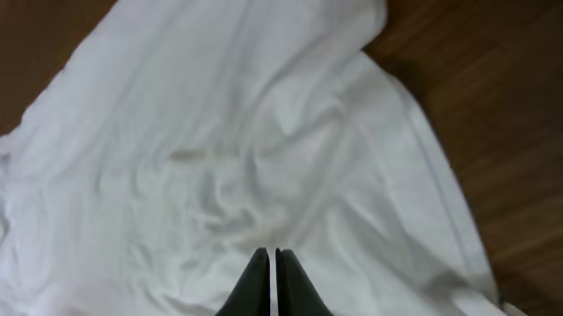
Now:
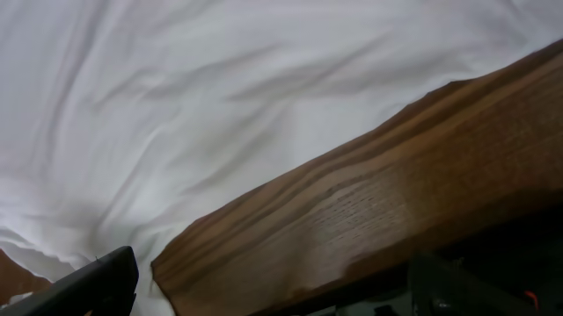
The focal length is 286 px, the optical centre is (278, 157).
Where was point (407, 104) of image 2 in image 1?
out of view
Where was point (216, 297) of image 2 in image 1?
out of view
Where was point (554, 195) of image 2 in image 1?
out of view
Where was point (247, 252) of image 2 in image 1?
out of view
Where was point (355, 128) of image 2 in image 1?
out of view
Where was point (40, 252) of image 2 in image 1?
out of view
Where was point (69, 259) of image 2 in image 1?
out of view
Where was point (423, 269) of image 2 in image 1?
on the gripper
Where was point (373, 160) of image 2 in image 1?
out of view
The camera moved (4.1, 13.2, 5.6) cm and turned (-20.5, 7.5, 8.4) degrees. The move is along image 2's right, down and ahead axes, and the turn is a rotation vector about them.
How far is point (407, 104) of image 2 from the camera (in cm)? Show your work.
Same point in image 1: out of view, so can't triangulate
Estimated depth ≈ 17.9 cm
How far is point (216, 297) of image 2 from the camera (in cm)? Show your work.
Same point in image 1: out of view, so can't triangulate
Estimated depth ≈ 35.7 cm
